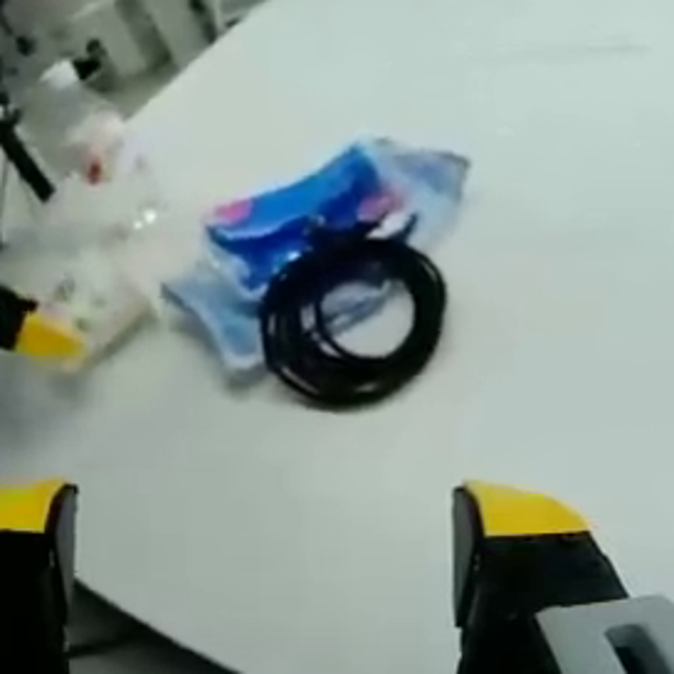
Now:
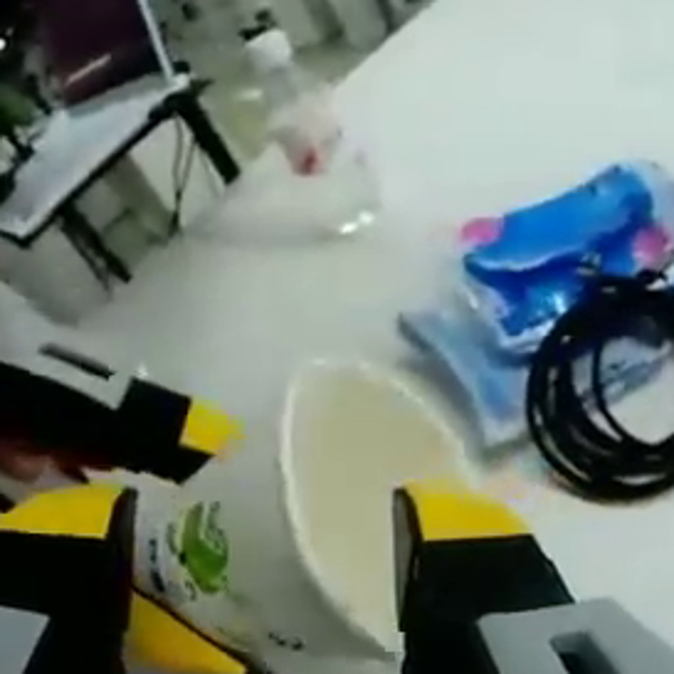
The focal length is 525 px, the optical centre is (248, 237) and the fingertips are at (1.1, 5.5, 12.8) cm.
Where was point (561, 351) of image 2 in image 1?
[289, 296]
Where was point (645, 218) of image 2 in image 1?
[369, 182]
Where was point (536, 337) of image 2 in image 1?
[269, 287]
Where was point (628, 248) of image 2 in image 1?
[353, 208]
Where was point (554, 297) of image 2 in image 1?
[289, 255]
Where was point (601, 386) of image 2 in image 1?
[325, 320]
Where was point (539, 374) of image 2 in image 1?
[271, 316]
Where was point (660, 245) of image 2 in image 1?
[377, 201]
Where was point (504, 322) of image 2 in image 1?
[245, 279]
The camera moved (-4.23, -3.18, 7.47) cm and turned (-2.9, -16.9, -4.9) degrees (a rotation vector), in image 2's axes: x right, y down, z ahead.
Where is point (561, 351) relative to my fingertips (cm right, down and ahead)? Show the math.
Same point in image 1: (289, 296)
Lens distortion: too large to triangulate
Depth by eye ≈ 22.5 cm
Right of the camera ≈ 15.7 cm
Down from the camera ≈ 5.7 cm
From the fingertips = (right, down, depth) - fingertips = (15.7, 5.7, 22.5) - (1.1, 5.5, 12.8) = (14.6, 0.2, 9.7) cm
Between the fingers? no
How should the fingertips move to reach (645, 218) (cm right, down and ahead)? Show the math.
Same point in image 1: (369, 182)
Lens distortion: too large to triangulate
Depth by eye ≈ 23.9 cm
Right of the camera ≈ 22.9 cm
Down from the camera ≈ -1.1 cm
From the fingertips = (right, down, depth) - fingertips = (22.9, -1.1, 23.9) - (1.1, 5.5, 12.8) = (21.8, -6.6, 11.1) cm
Between the fingers? no
